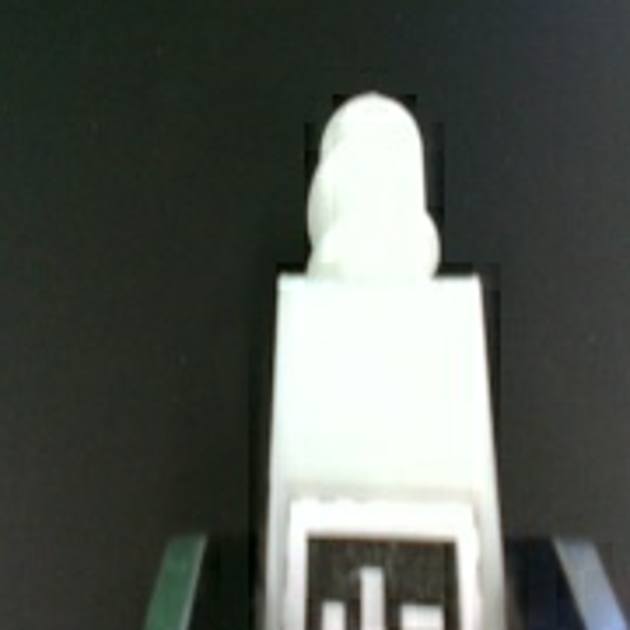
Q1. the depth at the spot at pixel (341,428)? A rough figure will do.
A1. 7 cm

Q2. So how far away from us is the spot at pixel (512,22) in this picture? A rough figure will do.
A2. 14 cm

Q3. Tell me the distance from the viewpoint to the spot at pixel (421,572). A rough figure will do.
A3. 6 cm

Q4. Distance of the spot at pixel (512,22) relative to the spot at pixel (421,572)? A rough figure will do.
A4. 10 cm

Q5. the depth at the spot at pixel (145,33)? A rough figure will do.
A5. 14 cm

